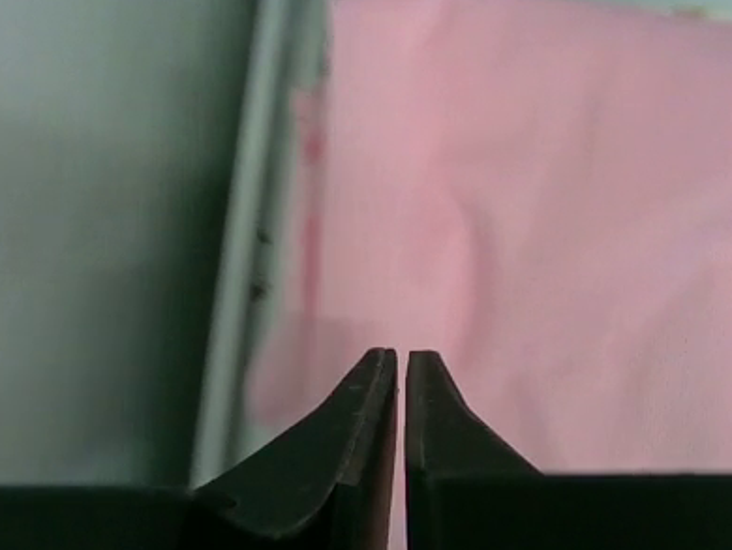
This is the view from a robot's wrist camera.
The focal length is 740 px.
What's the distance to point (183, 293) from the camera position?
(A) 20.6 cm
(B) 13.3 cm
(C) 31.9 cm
C
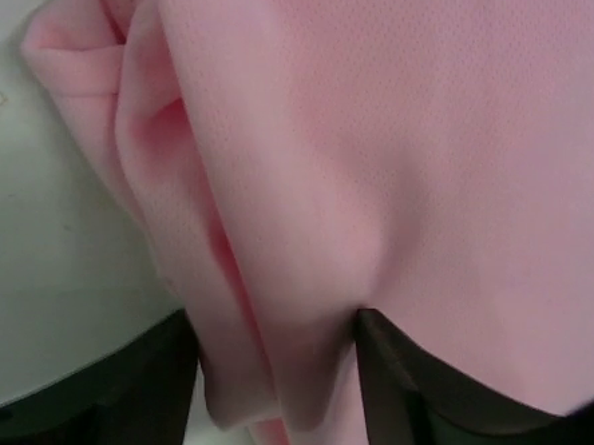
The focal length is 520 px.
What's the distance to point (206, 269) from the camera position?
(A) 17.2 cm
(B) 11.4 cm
B
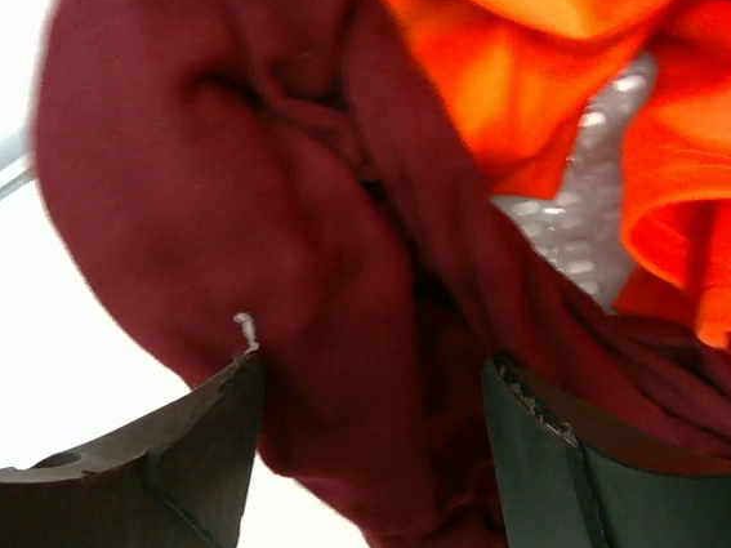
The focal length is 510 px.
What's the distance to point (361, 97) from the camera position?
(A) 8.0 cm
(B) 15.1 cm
B
